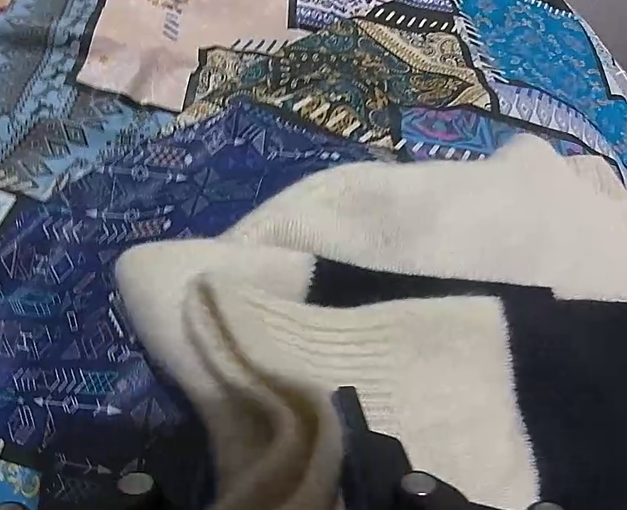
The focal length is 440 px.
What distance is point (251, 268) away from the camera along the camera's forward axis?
13.2 cm

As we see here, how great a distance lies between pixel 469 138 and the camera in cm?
25.2

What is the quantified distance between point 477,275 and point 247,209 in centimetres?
9.2

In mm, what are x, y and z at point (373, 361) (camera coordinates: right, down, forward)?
(18, 31, 124)

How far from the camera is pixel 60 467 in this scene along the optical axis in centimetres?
11.7

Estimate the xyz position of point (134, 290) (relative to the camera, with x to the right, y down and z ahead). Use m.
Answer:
(-0.053, 0.010, 0.122)

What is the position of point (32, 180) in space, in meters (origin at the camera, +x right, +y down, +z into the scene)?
(-0.158, -0.046, 0.209)

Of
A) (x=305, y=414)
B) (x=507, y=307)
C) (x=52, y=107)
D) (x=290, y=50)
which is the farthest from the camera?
(x=290, y=50)

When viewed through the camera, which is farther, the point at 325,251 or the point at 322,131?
the point at 322,131

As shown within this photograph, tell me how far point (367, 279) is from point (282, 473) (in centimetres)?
6.7

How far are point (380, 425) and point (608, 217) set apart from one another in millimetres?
155

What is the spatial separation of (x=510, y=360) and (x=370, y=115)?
0.549 ft

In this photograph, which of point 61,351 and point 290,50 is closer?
point 61,351

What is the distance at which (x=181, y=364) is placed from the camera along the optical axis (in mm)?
113

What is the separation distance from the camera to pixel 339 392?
111 mm

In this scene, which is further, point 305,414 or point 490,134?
point 490,134

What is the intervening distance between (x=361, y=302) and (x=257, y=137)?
0.102 metres

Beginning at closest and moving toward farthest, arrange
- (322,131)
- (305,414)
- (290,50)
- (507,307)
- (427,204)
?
(305,414) < (507,307) < (427,204) < (322,131) < (290,50)

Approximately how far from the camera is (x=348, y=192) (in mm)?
157

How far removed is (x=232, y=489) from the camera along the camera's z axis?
96mm

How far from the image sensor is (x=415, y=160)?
22.6cm

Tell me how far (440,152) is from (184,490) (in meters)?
0.220

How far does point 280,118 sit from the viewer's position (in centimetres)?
21.1
